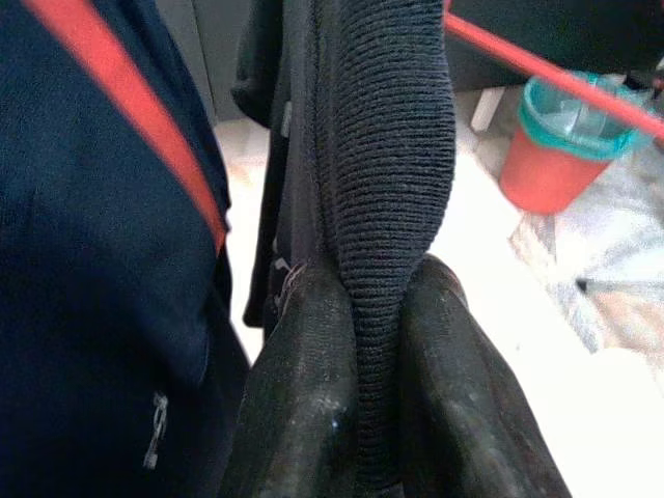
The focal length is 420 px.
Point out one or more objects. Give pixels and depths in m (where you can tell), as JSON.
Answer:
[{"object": "navy garment", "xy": [84, 269]}, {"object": "black garment", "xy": [387, 157], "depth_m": 0.071}]

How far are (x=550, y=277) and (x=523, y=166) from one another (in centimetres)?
26.4

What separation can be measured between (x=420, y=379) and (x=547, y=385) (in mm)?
890

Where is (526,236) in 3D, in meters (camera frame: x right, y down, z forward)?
(0.466, -0.033, 1.017)

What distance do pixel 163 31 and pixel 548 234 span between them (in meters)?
1.021

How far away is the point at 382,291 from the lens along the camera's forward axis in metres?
0.071

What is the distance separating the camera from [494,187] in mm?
1104

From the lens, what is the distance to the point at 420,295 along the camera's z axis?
2.74 inches

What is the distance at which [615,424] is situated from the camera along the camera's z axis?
780mm

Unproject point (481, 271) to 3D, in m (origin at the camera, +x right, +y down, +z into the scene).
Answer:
(0.335, 0.049, 0.955)

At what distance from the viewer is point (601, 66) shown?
1025 mm

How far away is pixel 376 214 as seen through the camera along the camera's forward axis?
71 mm

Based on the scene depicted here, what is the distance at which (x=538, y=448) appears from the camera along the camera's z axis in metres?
0.055

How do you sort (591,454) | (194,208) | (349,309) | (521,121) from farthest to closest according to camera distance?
(521,121) → (591,454) → (194,208) → (349,309)

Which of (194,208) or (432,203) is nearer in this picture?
(432,203)

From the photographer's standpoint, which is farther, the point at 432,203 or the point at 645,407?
the point at 645,407

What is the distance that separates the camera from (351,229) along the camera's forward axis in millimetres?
73

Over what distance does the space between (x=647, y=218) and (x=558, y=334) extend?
0.461 meters
